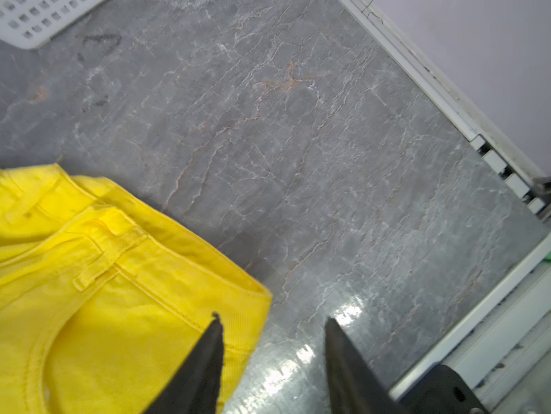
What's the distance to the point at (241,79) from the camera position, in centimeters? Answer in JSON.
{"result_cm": 24.5}
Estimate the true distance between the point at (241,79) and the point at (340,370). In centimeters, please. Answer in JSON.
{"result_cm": 25.1}
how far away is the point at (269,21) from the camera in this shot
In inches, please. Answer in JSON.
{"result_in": 10.2}
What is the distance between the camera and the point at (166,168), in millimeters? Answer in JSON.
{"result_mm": 227}
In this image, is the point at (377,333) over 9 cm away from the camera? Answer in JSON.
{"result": true}
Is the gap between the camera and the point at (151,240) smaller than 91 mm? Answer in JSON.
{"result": false}
